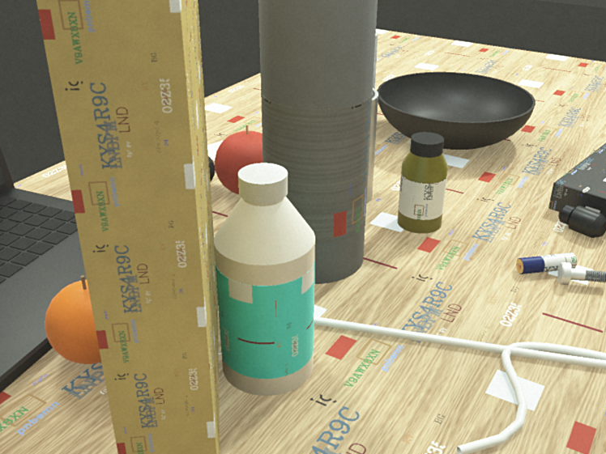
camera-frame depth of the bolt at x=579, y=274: 574 millimeters
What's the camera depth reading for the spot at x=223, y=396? 466 millimeters
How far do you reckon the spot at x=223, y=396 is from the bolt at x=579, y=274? 314 millimeters
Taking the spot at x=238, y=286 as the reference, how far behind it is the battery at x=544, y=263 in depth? 164 millimeters
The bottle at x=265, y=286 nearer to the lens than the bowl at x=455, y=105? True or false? True
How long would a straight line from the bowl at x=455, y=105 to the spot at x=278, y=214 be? 572 millimeters
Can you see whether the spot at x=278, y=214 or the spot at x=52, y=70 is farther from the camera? The spot at x=278, y=214
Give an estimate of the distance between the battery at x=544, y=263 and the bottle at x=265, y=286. 286 millimeters
